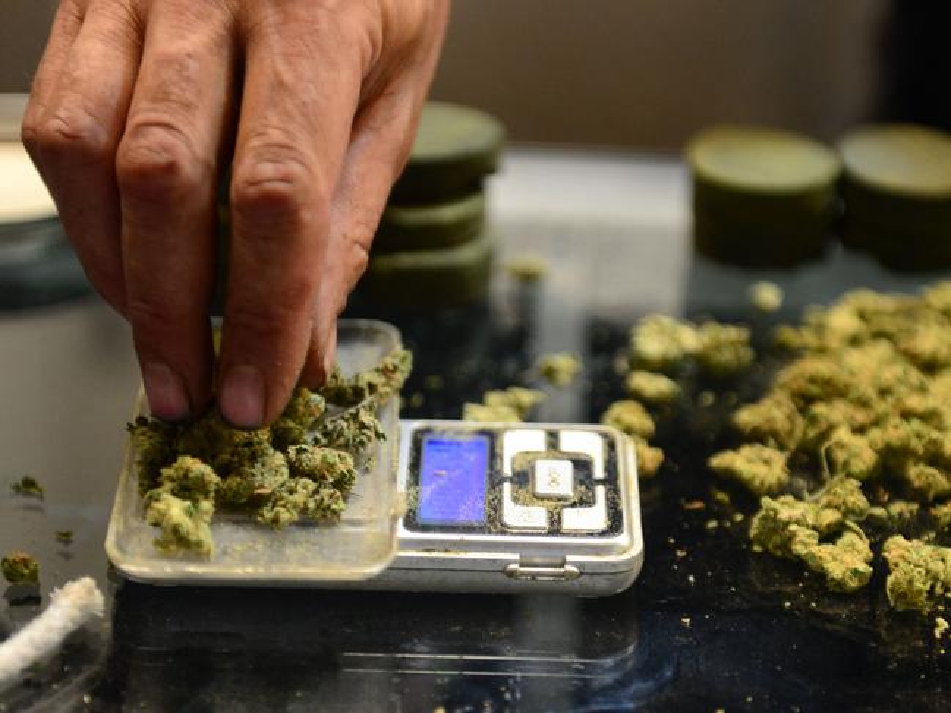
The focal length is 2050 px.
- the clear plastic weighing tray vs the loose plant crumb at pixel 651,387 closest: clear plastic weighing tray
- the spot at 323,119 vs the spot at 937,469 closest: spot at 323,119
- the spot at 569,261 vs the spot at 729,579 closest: spot at 729,579
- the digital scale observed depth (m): 0.487
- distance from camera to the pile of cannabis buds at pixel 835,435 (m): 0.537
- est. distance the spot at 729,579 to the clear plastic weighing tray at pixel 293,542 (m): 0.110
